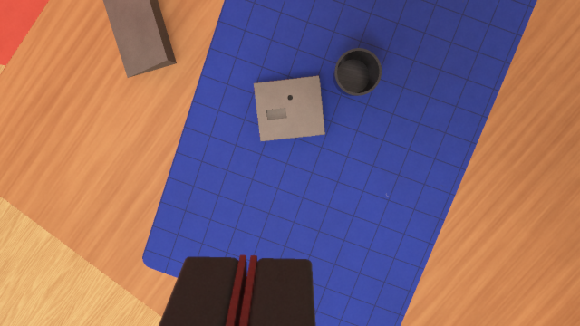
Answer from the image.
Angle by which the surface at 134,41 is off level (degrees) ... 27
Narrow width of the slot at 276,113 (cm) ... 1.0
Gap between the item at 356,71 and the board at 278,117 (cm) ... 1.4
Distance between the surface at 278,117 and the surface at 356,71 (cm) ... 9.1
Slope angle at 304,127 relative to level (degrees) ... 0
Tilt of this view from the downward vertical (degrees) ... 7
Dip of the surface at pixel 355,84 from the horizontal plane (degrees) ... 0
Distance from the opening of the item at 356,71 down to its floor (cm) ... 4.7
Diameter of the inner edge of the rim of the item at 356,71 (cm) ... 3.7
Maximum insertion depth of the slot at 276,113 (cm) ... 0.4
